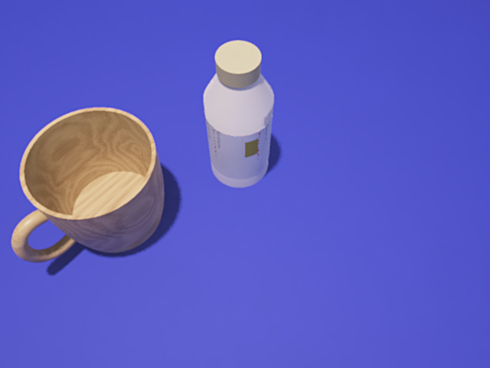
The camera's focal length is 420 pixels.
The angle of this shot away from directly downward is 30 deg.
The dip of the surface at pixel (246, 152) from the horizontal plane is 90 deg.
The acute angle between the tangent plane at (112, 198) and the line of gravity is 90 deg.
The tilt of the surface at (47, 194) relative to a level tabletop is 86 deg.
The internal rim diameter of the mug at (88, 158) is 86 millimeters.
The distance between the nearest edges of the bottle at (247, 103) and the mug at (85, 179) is 43 millimeters.
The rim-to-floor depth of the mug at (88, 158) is 74 millimeters.
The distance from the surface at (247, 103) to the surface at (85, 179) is 164 millimeters.
